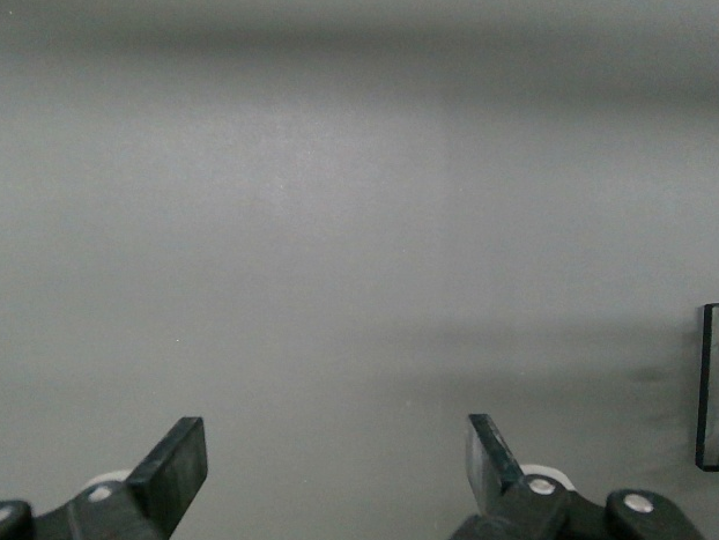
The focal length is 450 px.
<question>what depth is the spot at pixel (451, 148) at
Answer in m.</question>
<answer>About 0.569 metres</answer>
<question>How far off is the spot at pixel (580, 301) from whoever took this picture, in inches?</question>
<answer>About 22.9 inches</answer>
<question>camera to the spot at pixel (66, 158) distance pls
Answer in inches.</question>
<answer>About 23.3 inches</answer>
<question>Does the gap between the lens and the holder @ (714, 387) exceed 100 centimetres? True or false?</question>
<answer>False</answer>
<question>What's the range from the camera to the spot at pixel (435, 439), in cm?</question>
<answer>About 60.8 centimetres</answer>
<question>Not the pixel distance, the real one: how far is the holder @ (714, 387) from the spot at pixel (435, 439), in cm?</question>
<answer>About 37.4 centimetres</answer>
